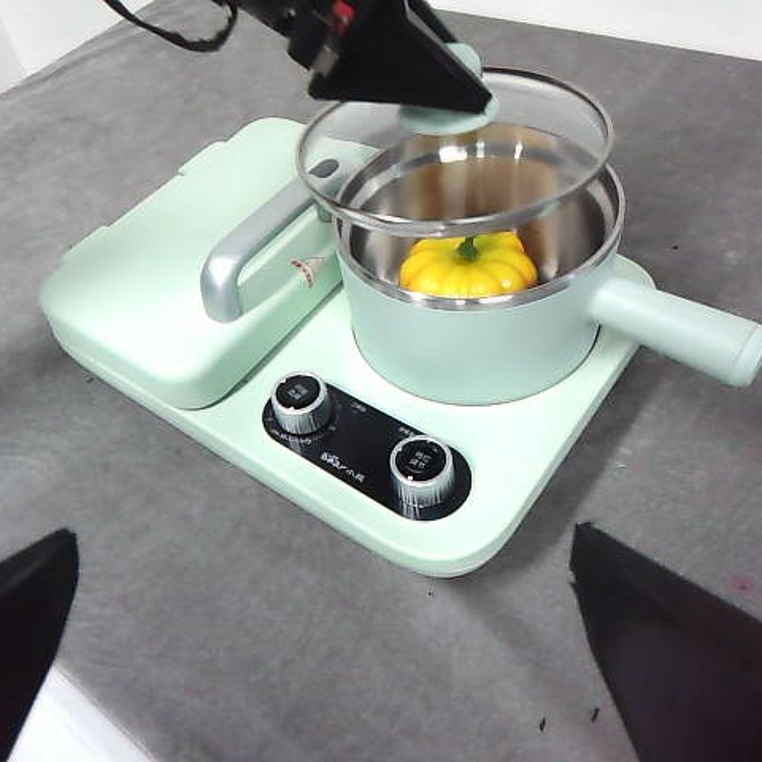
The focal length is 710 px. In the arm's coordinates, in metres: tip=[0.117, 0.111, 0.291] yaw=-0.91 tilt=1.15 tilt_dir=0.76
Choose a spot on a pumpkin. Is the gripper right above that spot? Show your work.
Pumpkin: pixel (469, 264)
Where the gripper would land: below the picture
Error right in the picture ≈ 0.052 m
Error up in the picture ≈ 0.272 m
Picture right, in the arm's axes = (cos(yaw), sin(yaw)) = (cos(-0.91), sin(-0.91)) = (0.614, -0.790)
Picture up, in the arm's axes = (-sin(yaw), cos(yaw)) = (0.790, 0.614)
Move = error right * picture right + error up * picture up = 0.052 * (0.614, -0.790) + 0.272 * (0.790, 0.614) = (0.247, 0.126) m
Goal = tip + move = (0.117, 0.111) + (0.247, 0.126) = (0.364, 0.237) m
Distance to move = sqrt(0.247^2 + 0.126^2) = 0.277 m
Lined up (within 0.02 m)? 0.277 >= 0.02, so no
